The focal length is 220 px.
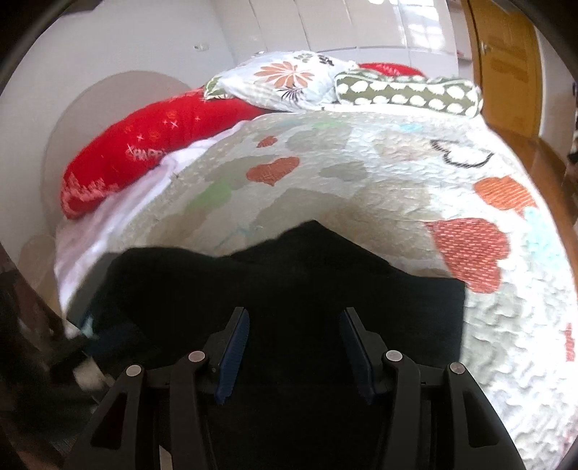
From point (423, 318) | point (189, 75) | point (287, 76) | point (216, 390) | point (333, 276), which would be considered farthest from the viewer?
point (189, 75)

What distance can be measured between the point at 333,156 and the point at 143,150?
60.5cm

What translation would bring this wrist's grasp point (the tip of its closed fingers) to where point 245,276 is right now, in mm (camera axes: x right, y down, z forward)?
(-35, -21, 33)

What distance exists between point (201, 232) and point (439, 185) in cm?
29.1

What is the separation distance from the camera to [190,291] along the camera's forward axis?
0.159 meters

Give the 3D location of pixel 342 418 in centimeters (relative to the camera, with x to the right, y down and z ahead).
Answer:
(2.8, 8.8, 9.4)

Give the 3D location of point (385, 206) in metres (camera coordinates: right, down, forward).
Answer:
(0.095, -0.048, 0.205)

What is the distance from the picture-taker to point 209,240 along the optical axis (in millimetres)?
250

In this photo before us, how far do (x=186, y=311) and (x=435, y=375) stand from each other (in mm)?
160

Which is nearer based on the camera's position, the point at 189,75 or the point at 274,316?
the point at 274,316

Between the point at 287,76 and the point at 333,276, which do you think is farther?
the point at 287,76

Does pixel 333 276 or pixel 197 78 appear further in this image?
pixel 197 78

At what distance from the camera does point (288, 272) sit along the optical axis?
0.159 metres

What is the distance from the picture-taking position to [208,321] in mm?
145

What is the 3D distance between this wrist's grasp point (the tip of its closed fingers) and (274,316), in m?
0.016

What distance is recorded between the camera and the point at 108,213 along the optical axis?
0.482 metres

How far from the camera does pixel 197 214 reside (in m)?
0.296

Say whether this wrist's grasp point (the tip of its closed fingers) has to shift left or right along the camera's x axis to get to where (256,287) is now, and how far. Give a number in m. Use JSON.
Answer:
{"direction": "left", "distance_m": 0.025}

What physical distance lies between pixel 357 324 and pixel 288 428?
0.071 meters

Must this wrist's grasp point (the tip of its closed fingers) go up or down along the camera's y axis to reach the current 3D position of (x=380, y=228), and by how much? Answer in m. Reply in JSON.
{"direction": "up", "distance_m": 0.060}

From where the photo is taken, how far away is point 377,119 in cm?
36.7

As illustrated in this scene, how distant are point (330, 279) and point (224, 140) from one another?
0.489 meters

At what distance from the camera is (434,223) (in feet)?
0.571

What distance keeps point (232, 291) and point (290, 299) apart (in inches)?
1.71

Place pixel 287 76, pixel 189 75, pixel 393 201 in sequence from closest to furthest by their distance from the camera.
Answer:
1. pixel 393 201
2. pixel 287 76
3. pixel 189 75

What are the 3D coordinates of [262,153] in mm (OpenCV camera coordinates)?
(-50, -180, 368)

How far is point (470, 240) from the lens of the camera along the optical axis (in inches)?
5.90
